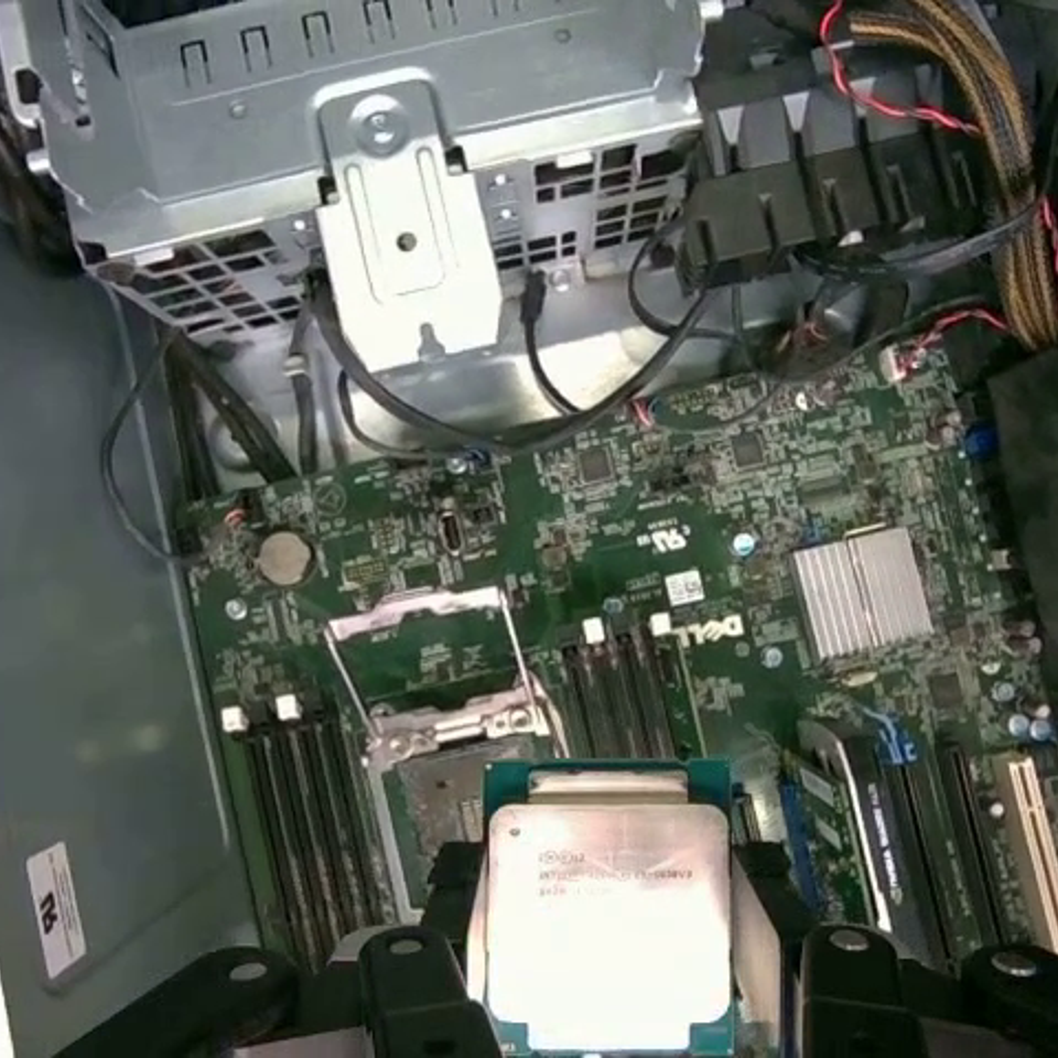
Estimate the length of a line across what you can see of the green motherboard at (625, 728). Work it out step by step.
Actual size ≈ 30.3 cm
Edge pixels: (237, 815), (1034, 638)
Size in the image = √((1034 - 237)² + (815 - 638)²) = 816 px
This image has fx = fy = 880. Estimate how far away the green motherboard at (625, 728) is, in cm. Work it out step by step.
Depth = focal length · actual size / size in the image = 880 · 30.3 / 816 = 32.7 cm
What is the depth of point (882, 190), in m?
0.265
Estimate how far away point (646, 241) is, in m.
0.348
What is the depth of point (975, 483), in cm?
33.2
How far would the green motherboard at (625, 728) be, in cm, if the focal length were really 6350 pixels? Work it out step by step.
Depth = focal length · actual size / size in the image = 6350 · 30.3 / 816 = 235.8 cm
